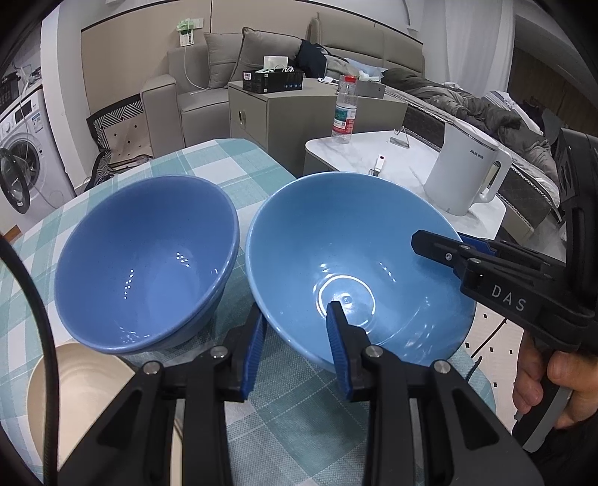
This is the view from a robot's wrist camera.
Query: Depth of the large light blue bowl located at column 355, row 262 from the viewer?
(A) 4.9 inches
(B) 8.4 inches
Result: (B)
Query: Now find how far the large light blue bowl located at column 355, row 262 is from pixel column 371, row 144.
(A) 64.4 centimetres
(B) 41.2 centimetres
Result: (A)
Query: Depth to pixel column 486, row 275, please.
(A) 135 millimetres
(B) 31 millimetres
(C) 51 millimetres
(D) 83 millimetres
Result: (D)
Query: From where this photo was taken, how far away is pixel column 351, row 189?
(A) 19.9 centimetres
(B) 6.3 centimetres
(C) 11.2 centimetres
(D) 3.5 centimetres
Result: (A)
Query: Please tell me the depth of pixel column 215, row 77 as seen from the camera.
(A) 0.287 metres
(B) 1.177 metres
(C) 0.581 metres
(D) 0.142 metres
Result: (B)
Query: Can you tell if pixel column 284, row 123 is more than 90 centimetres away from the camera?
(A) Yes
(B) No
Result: (B)
